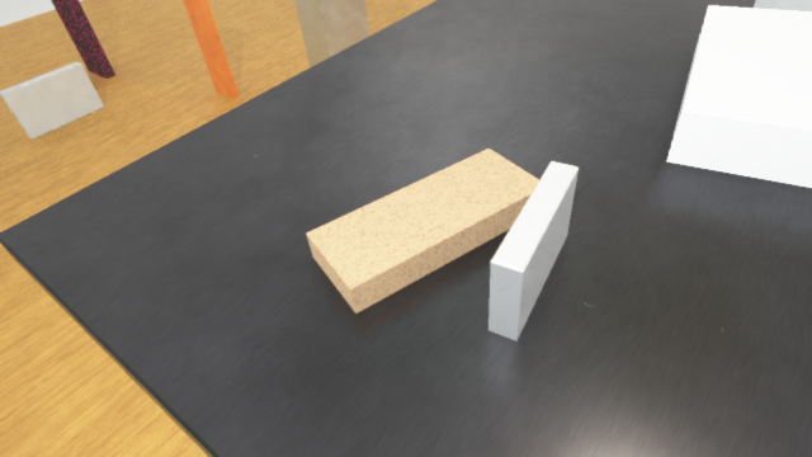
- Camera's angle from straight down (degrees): 49
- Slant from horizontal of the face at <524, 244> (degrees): 0
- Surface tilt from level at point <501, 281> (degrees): 90
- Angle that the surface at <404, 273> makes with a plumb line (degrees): 0
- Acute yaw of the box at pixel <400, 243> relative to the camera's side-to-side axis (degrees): 33
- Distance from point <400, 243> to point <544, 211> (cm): 8.7
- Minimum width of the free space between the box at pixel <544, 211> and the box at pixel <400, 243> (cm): 1.4
